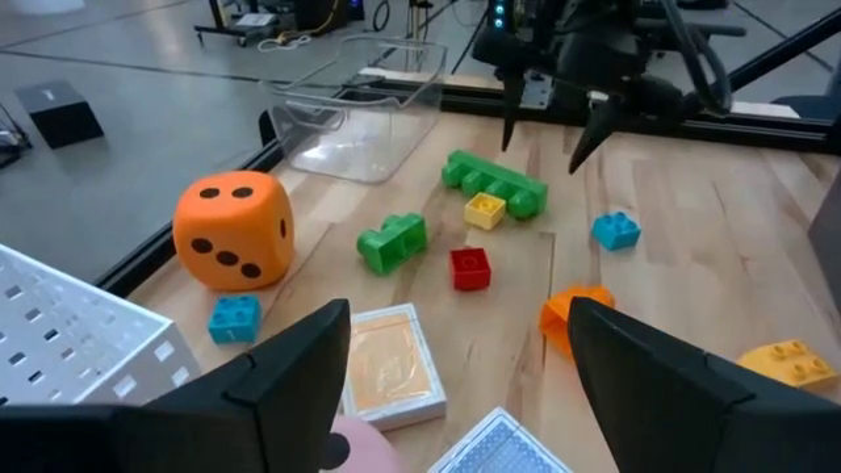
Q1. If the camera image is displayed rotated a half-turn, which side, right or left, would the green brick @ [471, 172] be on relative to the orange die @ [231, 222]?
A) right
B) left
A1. B

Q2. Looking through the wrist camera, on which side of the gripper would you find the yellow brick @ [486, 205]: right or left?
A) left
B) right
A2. B

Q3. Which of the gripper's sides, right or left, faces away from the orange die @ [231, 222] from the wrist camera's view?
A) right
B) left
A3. A

